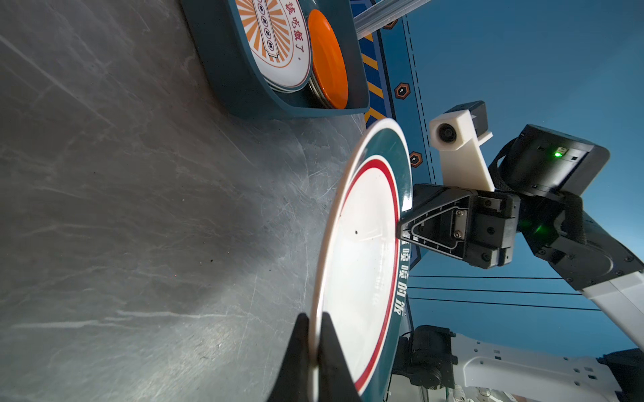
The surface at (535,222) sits 26.4 cm from the camera.
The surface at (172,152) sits 18.6 cm from the camera.
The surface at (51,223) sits 12.6 cm from the camera.
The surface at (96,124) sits 14.8 cm from the camera.
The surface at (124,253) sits 15.1 cm from the camera.
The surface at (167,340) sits 16.5 cm from the camera.
